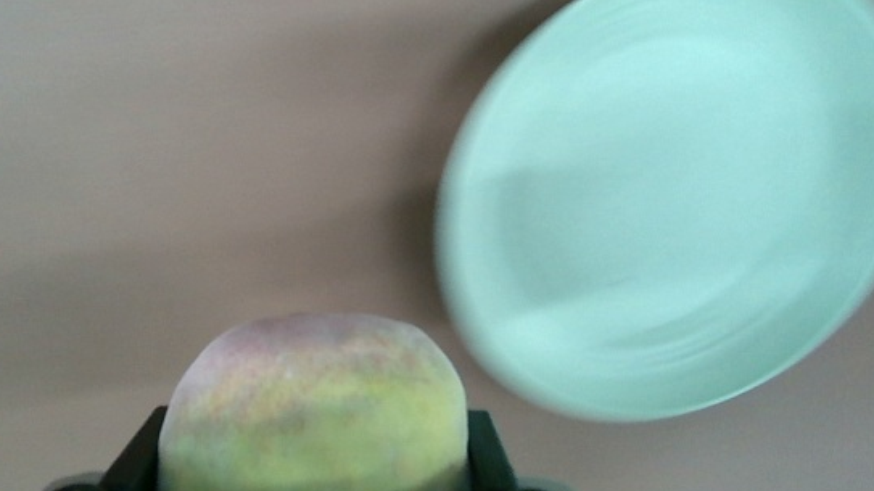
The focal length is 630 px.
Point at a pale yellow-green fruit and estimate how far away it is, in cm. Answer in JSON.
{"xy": [316, 430], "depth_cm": 11.1}
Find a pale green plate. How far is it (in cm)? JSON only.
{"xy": [659, 219], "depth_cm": 30.9}
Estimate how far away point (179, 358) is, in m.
0.309
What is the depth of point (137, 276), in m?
0.294
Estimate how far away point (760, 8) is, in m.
0.276
